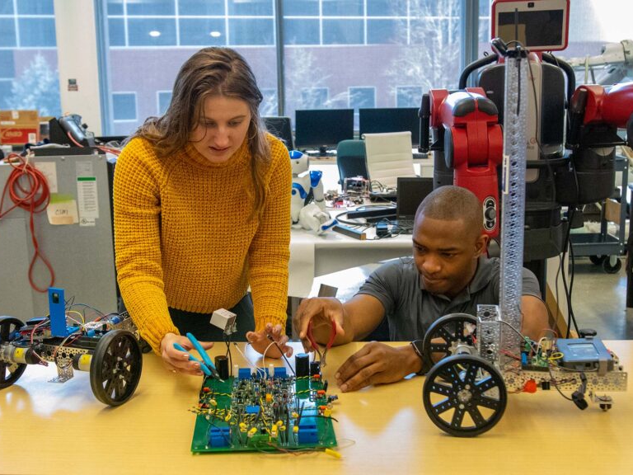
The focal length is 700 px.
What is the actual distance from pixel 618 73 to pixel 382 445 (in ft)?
12.4

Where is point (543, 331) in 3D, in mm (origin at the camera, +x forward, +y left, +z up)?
(1338, -432, -179)

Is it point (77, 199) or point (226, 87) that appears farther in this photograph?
point (77, 199)

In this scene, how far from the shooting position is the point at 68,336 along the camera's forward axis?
4.47ft

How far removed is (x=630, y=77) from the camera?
4565 millimetres

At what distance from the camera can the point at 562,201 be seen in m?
1.95

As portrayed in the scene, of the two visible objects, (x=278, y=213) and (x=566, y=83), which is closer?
(x=278, y=213)

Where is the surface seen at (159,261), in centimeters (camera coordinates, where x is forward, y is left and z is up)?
(156, 35, -5)

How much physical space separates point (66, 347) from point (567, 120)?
4.67 ft

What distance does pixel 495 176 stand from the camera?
1682mm

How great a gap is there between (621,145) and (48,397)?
1.54 metres

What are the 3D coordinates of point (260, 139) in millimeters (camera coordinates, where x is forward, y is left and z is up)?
(1624, 131, 227)

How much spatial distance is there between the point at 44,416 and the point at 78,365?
0.11 m

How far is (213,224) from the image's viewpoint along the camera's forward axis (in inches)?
64.1

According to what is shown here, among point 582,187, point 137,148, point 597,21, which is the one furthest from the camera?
point 597,21

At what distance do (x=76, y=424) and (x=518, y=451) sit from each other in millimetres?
744

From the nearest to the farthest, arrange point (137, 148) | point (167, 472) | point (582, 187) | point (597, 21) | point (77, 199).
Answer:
point (167, 472), point (137, 148), point (582, 187), point (77, 199), point (597, 21)

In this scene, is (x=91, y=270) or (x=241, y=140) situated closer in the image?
(x=241, y=140)

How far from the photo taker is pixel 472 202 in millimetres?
1595

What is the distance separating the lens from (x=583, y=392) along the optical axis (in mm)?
1216

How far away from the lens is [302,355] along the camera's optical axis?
4.41 feet

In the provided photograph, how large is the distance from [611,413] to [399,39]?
6.10 meters

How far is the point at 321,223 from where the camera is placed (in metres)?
3.01
